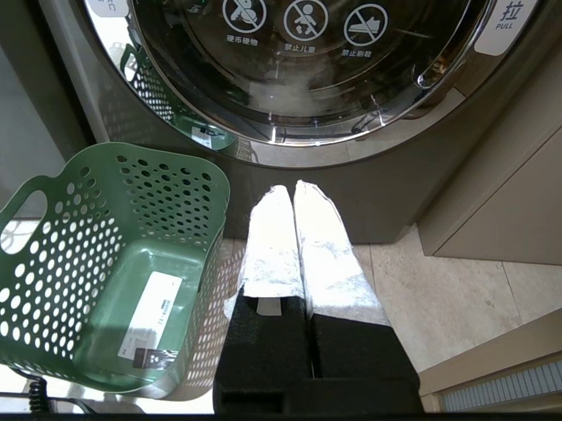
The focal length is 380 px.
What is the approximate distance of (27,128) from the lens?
0.617 m

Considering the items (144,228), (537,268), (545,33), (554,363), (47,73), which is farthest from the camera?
(537,268)

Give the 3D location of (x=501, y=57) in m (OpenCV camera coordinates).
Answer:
(0.275, -0.192, 0.484)

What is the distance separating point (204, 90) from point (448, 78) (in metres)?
0.328

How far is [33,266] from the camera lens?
0.551 meters

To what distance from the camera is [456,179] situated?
0.755 metres

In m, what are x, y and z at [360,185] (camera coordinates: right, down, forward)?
(0.143, -0.047, 0.701)

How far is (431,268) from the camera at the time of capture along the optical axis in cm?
89.7

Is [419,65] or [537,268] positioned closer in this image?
[419,65]

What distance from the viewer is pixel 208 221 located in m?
0.743

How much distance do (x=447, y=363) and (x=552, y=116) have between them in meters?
0.399

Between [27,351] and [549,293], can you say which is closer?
[27,351]

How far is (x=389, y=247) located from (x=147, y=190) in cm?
56.2

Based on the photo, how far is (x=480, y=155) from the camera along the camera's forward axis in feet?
2.252

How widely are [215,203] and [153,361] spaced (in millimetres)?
327

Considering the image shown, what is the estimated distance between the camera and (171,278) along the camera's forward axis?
808mm

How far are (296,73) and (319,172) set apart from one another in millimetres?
199

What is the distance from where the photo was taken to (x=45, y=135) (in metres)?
0.633

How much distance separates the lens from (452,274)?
898 mm

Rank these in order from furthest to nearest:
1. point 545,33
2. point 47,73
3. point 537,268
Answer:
point 537,268 → point 47,73 → point 545,33

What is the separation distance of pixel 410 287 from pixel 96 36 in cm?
76.7

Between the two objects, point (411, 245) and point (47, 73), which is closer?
point (47, 73)

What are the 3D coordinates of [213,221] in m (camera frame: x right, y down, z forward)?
(-0.133, 0.020, 0.733)
